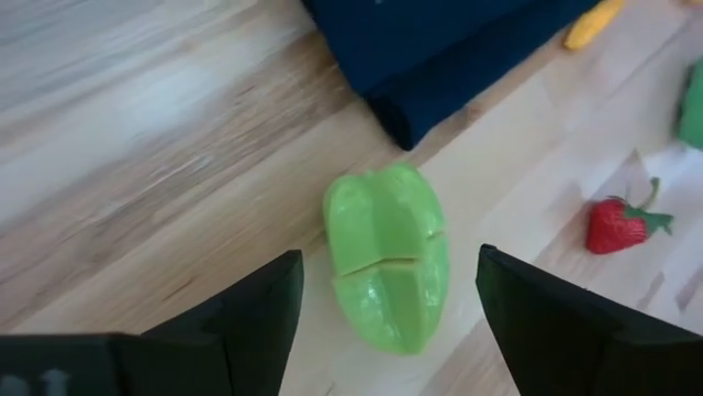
**which one closer to camera, pixel (69, 66) or pixel (499, 37)?
(a) pixel (499, 37)
(b) pixel (69, 66)**
b

**Can you tell me whether the light green toy vegetable at pixel (387, 259) or pixel (484, 254) is closer to the camera?
(a) the light green toy vegetable at pixel (387, 259)
(b) pixel (484, 254)**
b

**Need the farther of pixel (307, 253) and pixel (527, 251) from the camera.
(a) pixel (527, 251)
(b) pixel (307, 253)**
a

**For this image, determine the depth of pixel (330, 316).
(a) 10 inches
(b) 6 inches
(c) 15 inches
(d) 4 inches**
b

**How far from the light green toy vegetable at pixel (387, 259) is pixel (499, 37)?
(a) 10 inches
(b) 5 inches**
b

**distance from pixel (307, 253) to pixel (473, 376)?
(a) 5 inches
(b) 20 inches
(c) 10 inches
(d) 2 inches**
a

